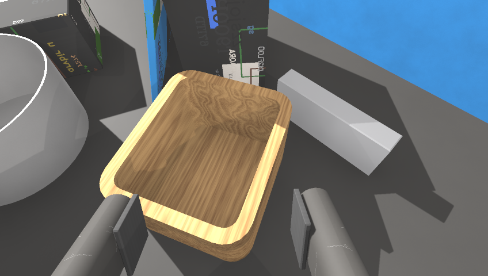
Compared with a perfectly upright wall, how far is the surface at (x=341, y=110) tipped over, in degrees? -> 90 degrees
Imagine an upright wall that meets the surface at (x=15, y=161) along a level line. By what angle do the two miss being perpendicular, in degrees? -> 86 degrees
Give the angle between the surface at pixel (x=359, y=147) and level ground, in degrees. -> 90 degrees
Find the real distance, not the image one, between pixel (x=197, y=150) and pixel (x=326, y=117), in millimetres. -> 104 mm
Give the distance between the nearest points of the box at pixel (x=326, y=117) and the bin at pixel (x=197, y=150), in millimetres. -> 25 mm
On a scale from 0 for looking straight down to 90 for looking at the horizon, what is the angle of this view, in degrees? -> 33 degrees
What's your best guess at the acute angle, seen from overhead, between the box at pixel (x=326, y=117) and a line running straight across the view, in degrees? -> 45 degrees
